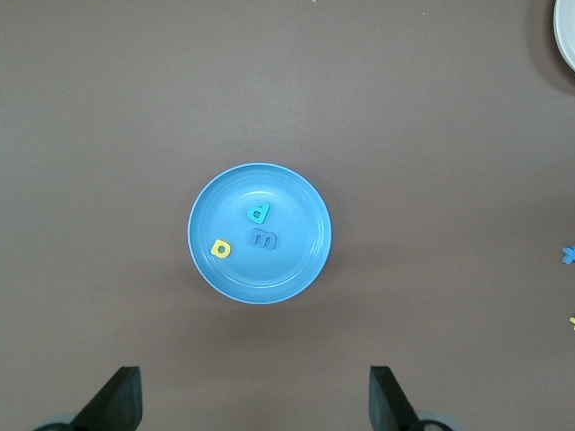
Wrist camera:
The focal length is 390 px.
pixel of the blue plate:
x=293, y=196
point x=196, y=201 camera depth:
0.521 m
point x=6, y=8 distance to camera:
0.513 m
